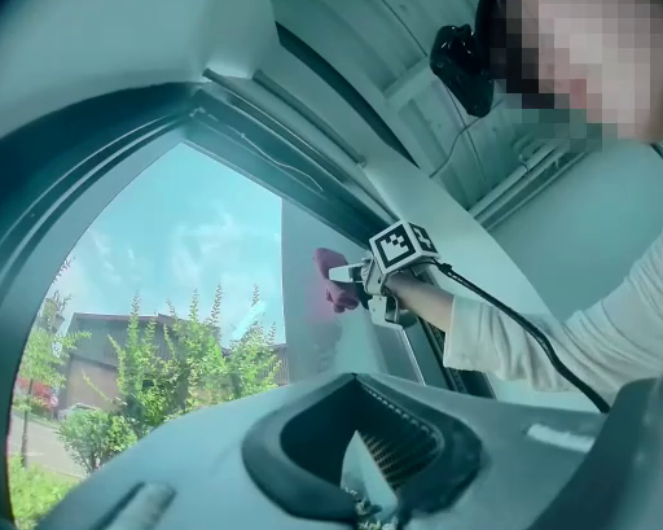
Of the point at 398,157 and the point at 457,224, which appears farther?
the point at 398,157

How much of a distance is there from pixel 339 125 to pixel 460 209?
0.797 meters

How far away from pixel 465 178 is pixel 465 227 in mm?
1628

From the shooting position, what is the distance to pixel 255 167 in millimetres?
432

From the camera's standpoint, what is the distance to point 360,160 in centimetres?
110.4

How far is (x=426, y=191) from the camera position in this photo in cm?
70.4

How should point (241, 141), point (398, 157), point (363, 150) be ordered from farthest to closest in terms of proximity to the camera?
1. point (363, 150)
2. point (398, 157)
3. point (241, 141)

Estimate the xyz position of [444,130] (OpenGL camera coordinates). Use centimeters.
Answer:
(90.8, 114.0, -128.9)

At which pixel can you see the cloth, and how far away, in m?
[332, 279], 0.373 m

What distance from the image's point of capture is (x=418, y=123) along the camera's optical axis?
124.5 centimetres

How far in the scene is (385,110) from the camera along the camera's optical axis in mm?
1010

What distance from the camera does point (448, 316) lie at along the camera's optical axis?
0.246 meters

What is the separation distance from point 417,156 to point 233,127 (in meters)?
1.339

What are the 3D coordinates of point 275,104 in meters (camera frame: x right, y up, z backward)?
(-0.259, 0.702, -0.719)

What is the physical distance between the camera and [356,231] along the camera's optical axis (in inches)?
25.32

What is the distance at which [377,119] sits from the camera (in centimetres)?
105.1

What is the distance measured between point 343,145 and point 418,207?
2.032 feet

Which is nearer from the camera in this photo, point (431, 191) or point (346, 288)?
point (346, 288)
